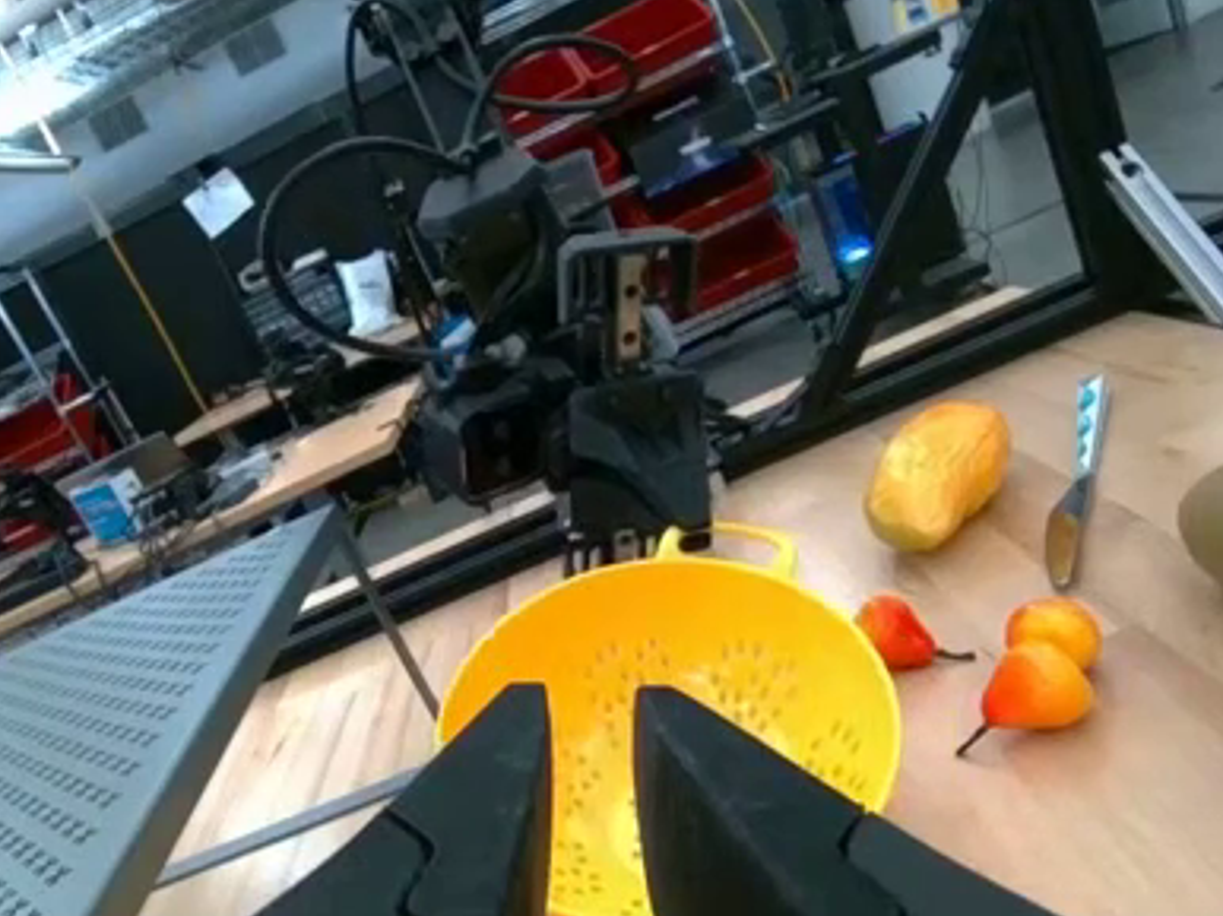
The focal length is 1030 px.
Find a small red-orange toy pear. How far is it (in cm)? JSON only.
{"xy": [1040, 692], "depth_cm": 35.8}
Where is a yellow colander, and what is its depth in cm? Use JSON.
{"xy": [708, 629], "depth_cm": 37.8}
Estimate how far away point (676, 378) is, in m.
0.431
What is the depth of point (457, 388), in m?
0.446
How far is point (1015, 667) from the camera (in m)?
0.367
